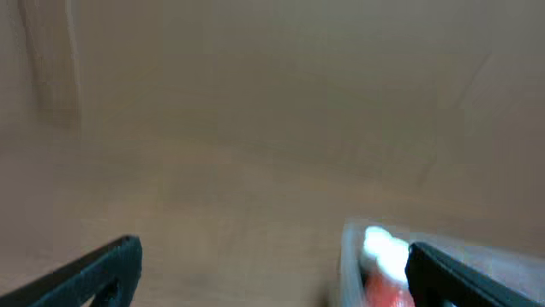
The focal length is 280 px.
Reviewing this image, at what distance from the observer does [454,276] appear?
7.1 cm

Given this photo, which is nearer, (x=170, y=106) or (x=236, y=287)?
(x=236, y=287)

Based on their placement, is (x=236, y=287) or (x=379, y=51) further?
(x=379, y=51)

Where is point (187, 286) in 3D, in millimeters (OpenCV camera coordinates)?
(-96, 150, 313)

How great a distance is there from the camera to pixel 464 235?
0.500 m

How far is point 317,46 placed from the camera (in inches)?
21.26

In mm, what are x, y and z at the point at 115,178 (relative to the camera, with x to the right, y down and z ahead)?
(-257, 41, 454)

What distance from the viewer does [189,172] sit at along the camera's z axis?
50.9cm

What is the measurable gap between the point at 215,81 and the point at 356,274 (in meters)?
0.463

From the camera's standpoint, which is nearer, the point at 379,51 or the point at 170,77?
the point at 379,51

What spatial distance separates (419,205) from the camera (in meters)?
0.561

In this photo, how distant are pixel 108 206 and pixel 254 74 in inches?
13.97

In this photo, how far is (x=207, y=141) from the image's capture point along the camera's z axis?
0.630m

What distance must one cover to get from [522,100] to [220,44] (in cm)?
62.8

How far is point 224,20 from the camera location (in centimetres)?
52.6

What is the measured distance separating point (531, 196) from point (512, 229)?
0.200 meters

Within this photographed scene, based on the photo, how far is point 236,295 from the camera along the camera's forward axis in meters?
0.316

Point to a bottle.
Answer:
[385,255]
